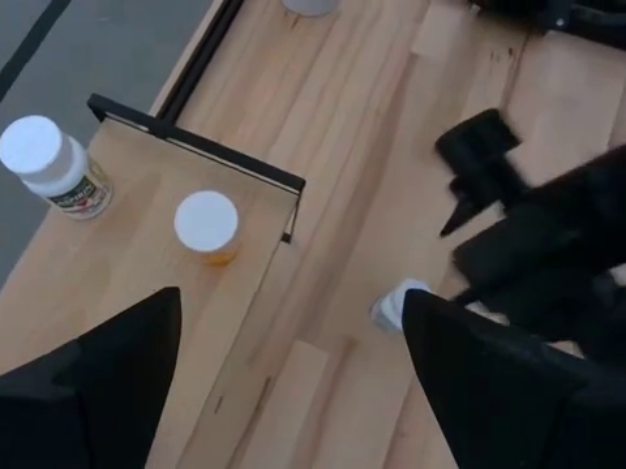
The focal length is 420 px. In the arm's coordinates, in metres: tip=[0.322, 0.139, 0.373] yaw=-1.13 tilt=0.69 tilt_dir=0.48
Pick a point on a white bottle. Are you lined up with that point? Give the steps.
White bottle: pixel (51, 155)
Going straight down, the gripper lands at: (286, 370)
Gap right in the image ≈ -0.158 m
Gap up in the image ≈ 0.130 m
Image right, in the arm's axes = (cos(yaw), sin(yaw)) = (cos(-1.13), sin(-1.13)) = (0.427, -0.904)
Image up, in the arm's axes = (-sin(yaw), cos(yaw)) = (0.904, 0.427)
Move = gap right × image right + gap up × image up = -0.158 × (0.427, -0.904) + 0.130 × (0.904, 0.427) = (0.050, 0.198) m
Goal = tip + move = (0.322, 0.139) + (0.050, 0.198) = (0.372, 0.337) m
Length of the move = √(0.050² + 0.198²) = 0.204 m
Lined up (within 0.02 m)? 0.204 ≥ 0.02, so no
